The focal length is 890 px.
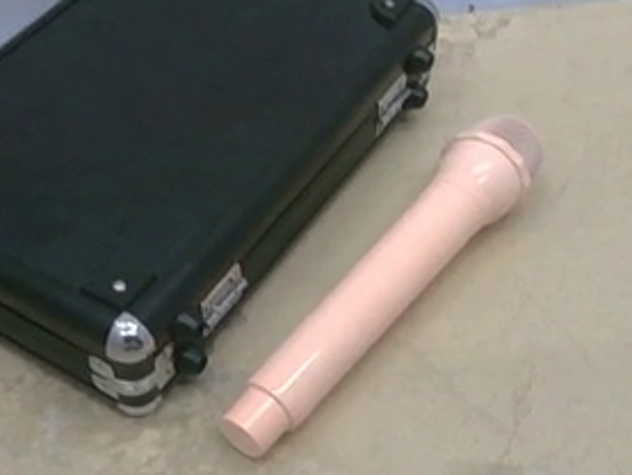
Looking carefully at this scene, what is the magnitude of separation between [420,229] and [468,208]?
2.9 cm

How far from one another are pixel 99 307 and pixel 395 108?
0.746 ft

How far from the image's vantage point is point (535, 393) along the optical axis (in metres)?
0.426

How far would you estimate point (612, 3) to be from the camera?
656mm

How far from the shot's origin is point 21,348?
431mm

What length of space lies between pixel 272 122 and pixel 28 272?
0.488 feet

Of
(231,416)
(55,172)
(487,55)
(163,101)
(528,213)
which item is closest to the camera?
(231,416)

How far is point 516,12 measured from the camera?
2.123ft

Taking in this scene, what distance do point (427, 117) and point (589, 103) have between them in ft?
0.318

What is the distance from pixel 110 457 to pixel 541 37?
0.404 m

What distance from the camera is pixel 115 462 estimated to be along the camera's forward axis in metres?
0.388

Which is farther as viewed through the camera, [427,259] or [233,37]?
[233,37]

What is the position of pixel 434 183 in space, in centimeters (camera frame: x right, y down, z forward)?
(5.8, -2.6, 47.3)

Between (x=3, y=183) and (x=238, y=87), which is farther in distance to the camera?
(x=238, y=87)

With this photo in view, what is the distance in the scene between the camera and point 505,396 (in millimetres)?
425

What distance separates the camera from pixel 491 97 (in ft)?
1.908

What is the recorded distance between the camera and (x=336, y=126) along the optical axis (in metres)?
0.472

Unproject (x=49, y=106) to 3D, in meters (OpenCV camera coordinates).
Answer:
(-0.142, -0.070, 0.470)

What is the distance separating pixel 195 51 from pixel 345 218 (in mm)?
124

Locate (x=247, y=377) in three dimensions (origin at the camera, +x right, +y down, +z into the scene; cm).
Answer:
(-3.3, 6.7, 42.5)

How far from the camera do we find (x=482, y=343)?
44.5 cm

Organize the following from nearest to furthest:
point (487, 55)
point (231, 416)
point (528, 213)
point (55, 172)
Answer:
point (231, 416) → point (55, 172) → point (528, 213) → point (487, 55)

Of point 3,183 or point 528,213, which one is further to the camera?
point 528,213
